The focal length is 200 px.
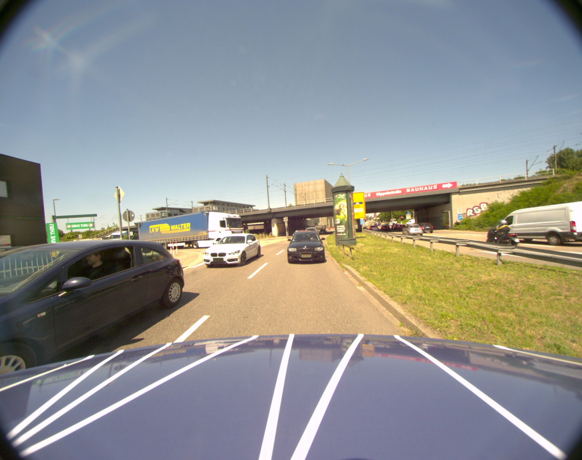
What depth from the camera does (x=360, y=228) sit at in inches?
2349

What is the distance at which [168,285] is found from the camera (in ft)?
13.5

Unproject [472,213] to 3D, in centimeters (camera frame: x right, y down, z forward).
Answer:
(2827, -286, 3201)

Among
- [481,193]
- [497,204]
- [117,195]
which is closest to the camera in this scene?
[117,195]

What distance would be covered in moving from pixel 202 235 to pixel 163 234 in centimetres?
705

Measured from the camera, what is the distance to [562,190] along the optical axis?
24397 millimetres

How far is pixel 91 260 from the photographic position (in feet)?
9.36

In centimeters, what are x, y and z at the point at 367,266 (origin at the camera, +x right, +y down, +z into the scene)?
(291, 132, 789)

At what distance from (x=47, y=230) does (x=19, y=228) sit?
162 centimetres

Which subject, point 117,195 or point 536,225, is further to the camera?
point 536,225

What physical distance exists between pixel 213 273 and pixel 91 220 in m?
10.5

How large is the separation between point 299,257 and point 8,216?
18.7 meters

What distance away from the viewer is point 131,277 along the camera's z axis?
13.3ft

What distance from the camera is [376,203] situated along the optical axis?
40383 mm

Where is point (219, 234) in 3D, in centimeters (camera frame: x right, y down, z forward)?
(-769, 22, 2155)

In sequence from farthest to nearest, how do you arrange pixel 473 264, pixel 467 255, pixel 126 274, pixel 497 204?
pixel 497 204 → pixel 467 255 → pixel 473 264 → pixel 126 274

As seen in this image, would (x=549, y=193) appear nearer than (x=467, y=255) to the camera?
No

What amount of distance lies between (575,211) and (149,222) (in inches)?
1497

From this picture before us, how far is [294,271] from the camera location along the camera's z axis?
26.6 ft

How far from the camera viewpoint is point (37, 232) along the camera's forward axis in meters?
14.3

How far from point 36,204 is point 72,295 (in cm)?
1927

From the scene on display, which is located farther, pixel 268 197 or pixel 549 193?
pixel 268 197

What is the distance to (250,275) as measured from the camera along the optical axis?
765 centimetres
